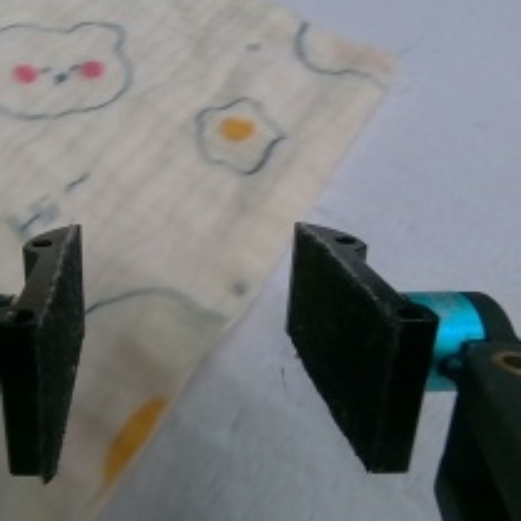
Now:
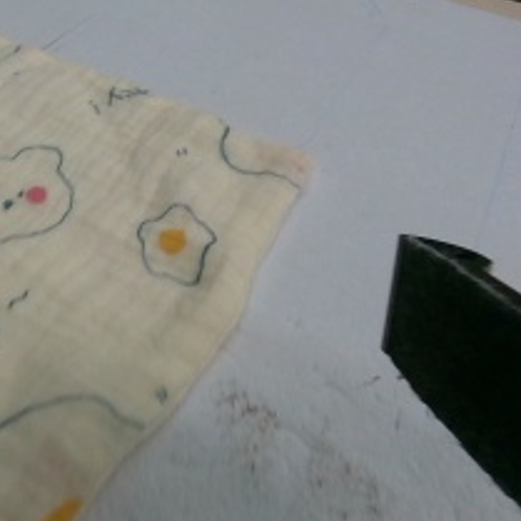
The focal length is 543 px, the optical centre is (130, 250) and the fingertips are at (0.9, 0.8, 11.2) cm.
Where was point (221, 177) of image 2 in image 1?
[295, 76]
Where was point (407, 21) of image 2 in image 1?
out of view
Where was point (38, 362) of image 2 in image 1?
[102, 253]
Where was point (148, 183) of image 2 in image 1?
[214, 73]
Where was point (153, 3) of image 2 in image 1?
out of view
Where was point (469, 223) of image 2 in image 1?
out of view
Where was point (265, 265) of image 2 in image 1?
[345, 160]
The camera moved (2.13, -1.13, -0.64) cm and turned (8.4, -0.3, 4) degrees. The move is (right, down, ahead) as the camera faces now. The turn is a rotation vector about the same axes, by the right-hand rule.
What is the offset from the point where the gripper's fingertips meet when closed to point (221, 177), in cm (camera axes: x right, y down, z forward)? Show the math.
In image 1: (295, 76)
Lens distortion: small
Corrected for the turn = (295, 76) rotated by (-8.4, 0.3, -4) degrees = (283, 150)
Disparity in x = 283 - 221 = 62 px
Pixels from centre = 283 - 130 = 153 px
Depth = (focal length × move right - pixels from centre × move ahead) / disparity = (543 × 2.13 - 153 × (-0.64)) / 62 = (1156.59 - (-97.92)) / 62 = 1254.51 / 62 = 20.2 cm
Right of the camera = (x - centre x) × depth / focal length = (221 - 130) × 20.2 / 543 = 3.4 cm
Down from the camera = (y - centre y) × depth / focal length = (177 - 250) × 20.2 / 543 = -2.7 cm
From the fingertips = (right, down, depth) - fingertips = (3.4, -2.7, 20.2) - (0.9, 0.8, 11.2) = (2.5, -3.5, 9.0) cm
Between the fingers? no
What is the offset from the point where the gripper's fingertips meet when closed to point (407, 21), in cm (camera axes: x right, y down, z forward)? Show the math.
In image 1: out of view, so can't triangulate
Depth by eye ≈ 29.3 cm
Right of the camera ≈ 15.1 cm
Down from the camera ≈ -12.5 cm
From the fingertips = (right, down, depth) - fingertips = (15.1, -12.5, 29.3) - (0.9, 0.8, 11.2) = (14.2, -13.3, 18.1) cm
Between the fingers? no
